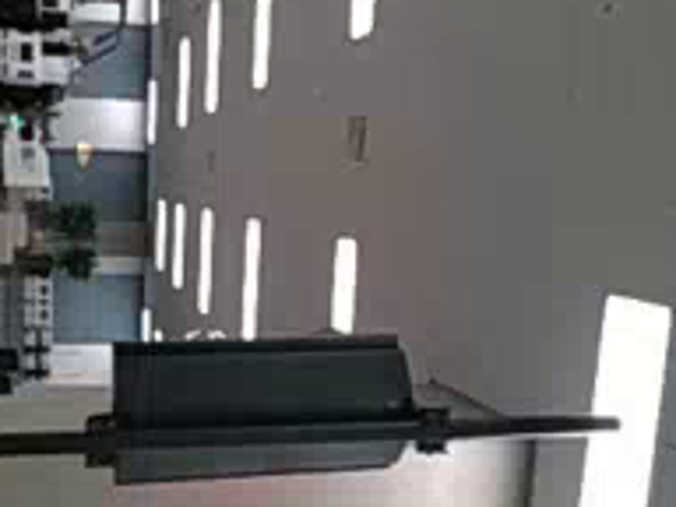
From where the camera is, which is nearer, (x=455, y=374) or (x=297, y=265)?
(x=455, y=374)

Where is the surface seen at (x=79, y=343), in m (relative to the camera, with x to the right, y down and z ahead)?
(-3.669, 1.267, 10.366)

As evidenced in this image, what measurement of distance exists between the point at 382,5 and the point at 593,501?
275.4 centimetres

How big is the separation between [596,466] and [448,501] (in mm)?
495

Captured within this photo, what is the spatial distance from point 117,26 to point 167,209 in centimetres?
254.8

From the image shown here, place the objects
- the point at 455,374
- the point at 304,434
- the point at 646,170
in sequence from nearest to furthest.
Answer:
the point at 304,434
the point at 646,170
the point at 455,374

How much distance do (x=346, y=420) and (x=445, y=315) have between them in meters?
1.75

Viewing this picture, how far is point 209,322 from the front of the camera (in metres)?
8.03

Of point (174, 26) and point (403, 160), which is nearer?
point (403, 160)

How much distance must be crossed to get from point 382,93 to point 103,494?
264.8cm

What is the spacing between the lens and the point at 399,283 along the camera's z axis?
3893 millimetres

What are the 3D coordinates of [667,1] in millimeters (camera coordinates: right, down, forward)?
(903, -698, 2323)

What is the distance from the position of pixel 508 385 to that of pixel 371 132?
1803 mm

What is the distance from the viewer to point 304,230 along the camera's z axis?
17.428 ft

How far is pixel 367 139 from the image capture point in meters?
4.29

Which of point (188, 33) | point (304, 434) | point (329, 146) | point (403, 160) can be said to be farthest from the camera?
point (188, 33)

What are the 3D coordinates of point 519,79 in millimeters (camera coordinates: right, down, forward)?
(652, -638, 2984)

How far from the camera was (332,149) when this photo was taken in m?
4.85

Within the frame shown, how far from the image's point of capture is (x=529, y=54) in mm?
2928

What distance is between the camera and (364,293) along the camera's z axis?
14.147 feet

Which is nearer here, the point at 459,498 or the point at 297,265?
the point at 459,498

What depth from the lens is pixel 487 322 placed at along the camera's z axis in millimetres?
3119

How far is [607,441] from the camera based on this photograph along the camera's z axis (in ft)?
8.01
